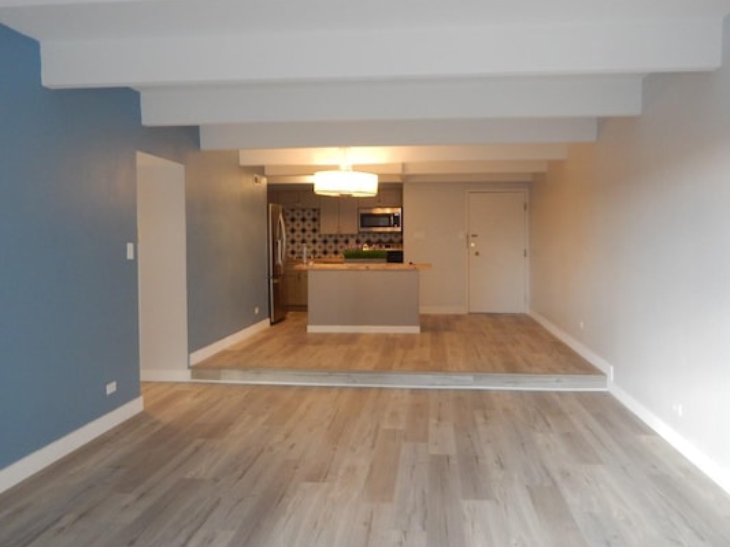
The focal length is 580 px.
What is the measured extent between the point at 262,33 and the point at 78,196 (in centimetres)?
168

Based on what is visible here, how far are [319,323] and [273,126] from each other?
316 centimetres

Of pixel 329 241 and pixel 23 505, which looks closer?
pixel 23 505

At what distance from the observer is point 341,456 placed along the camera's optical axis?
3.68 meters

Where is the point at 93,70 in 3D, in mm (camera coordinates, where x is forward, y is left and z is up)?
(3365, 1582, 1187)

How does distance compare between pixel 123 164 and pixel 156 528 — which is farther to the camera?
pixel 123 164

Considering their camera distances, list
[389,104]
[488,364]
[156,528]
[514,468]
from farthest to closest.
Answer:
[488,364]
[389,104]
[514,468]
[156,528]

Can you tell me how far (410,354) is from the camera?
6213 mm

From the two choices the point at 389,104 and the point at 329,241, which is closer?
the point at 389,104

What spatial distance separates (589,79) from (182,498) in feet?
12.7

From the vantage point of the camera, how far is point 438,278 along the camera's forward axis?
9374mm

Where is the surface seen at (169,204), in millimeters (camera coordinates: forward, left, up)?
(5434, 1835, 650)

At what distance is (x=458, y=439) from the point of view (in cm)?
394

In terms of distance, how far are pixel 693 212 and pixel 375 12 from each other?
7.35 feet

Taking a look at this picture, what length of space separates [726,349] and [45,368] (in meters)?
3.89

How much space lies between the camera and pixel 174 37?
10.9 feet

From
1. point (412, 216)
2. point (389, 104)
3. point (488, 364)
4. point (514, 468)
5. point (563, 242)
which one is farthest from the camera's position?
point (412, 216)

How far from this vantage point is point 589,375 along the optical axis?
5178 millimetres

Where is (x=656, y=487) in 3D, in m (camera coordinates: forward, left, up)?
(3.18, -1.60, -1.17)

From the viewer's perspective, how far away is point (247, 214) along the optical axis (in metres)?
7.24

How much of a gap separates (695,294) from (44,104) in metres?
4.07

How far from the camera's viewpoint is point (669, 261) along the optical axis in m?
3.85

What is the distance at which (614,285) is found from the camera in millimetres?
5020
